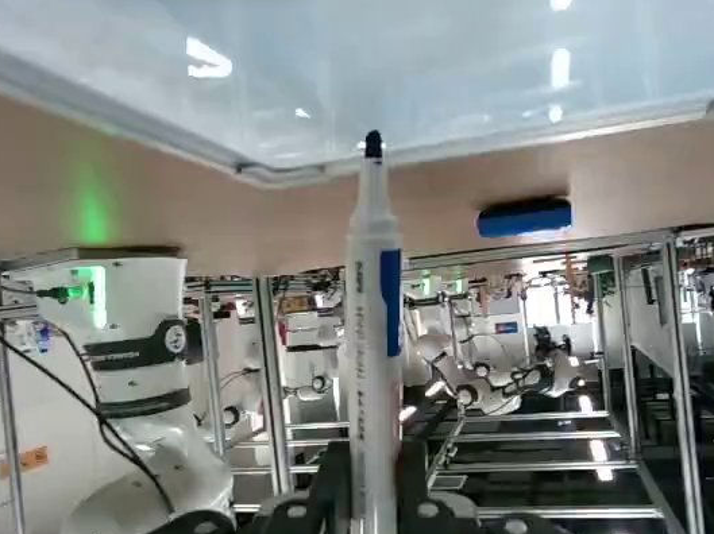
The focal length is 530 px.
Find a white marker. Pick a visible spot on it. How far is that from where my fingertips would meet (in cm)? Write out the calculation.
Where the fingertips would meet: pixel (378, 468), depth ≈ 15.6 cm
White marker: pixel (371, 240), depth ≈ 13.6 cm
Ahead = object depth - fingertip depth = 13.6 - 15.6 = -2.0 cm
Right of the fingertips ≈ -0.1 cm
Down from the fingertips ≈ -6.6 cm
Total distance = √(ahead² + right² + down²) = √((-2.0)² + (-0.1)² + (-6.6)²) = 6.9 cm
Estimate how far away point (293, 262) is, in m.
1.002
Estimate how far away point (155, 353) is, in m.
0.658
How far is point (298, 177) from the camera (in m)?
0.307
